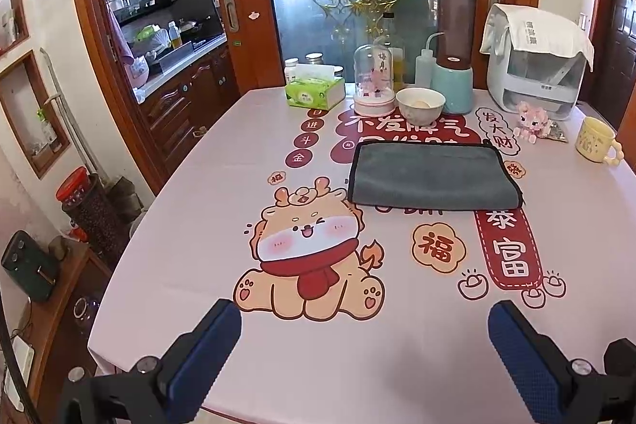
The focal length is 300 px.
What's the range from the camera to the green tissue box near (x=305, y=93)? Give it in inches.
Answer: 28.0 inches.
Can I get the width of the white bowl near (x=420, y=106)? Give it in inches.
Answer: 3.9 inches.
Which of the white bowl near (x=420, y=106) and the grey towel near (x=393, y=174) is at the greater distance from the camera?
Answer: The white bowl.
